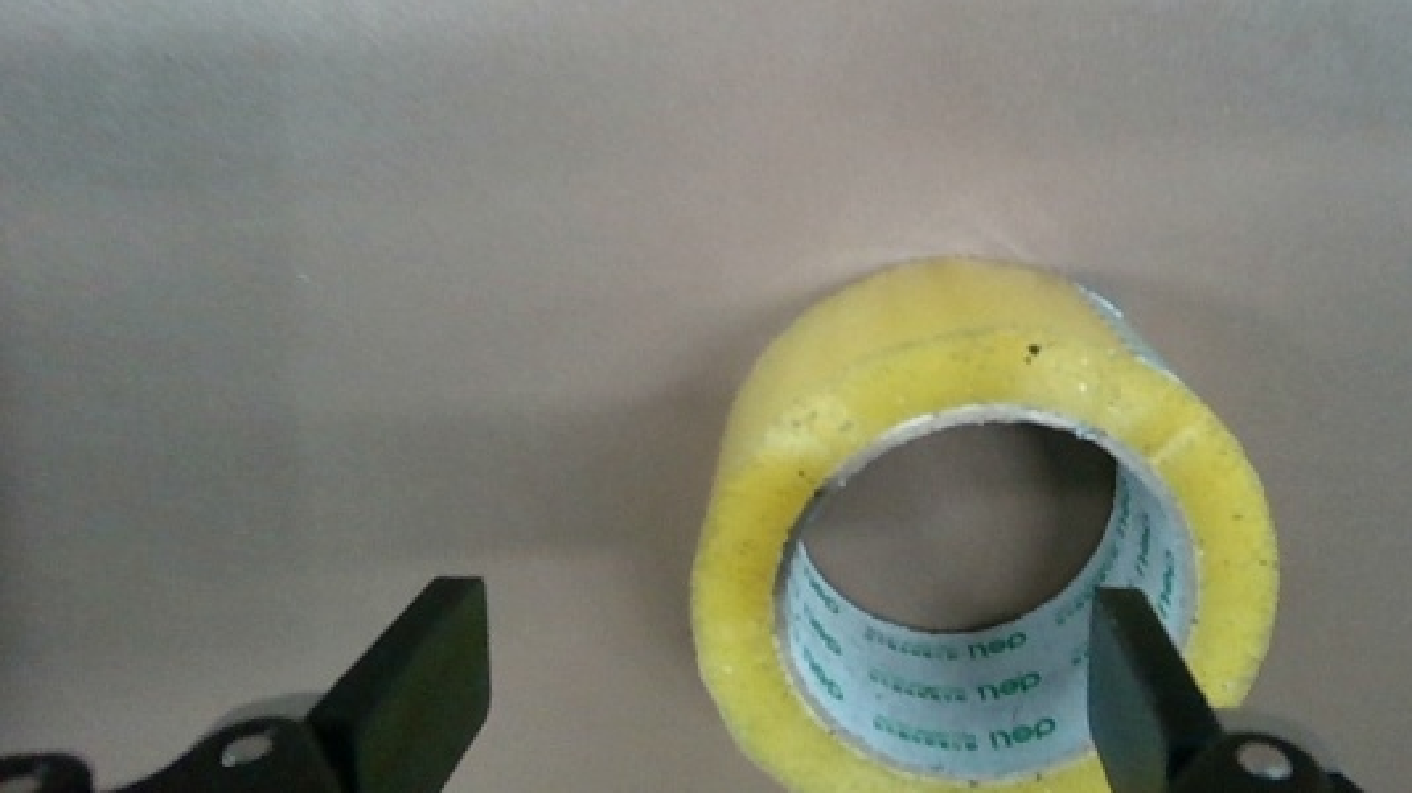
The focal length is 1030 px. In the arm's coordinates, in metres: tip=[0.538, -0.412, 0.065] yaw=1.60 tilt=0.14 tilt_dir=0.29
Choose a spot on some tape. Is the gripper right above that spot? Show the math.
Tape: pixel (794, 511)
Where the gripper would land: (792, 579)
Offset right in the image ~ 0.001 m
Offset up in the image ~ 0.014 m
Image right, in the arm's axes = (cos(yaw), sin(yaw)) = (cos(1.60), sin(1.60)) = (-0.029, 1.000)
Image up, in the arm's axes = (-sin(yaw), cos(yaw)) = (-1.000, -0.029)
Move = offset right * image right + offset up * image up = 0.001 * (-0.029, 1.000) + 0.014 * (-1.000, -0.029) = (-0.014, 0.001) m
Goal = tip + move = (0.538, -0.412) + (-0.014, 0.001) = (0.524, -0.411) m
Length of the move = sqrt((-0.014)**2 + 0.001**2) = 0.014 m
Lined up (within 0.02 m)? 0.014 < 0.02, so yes
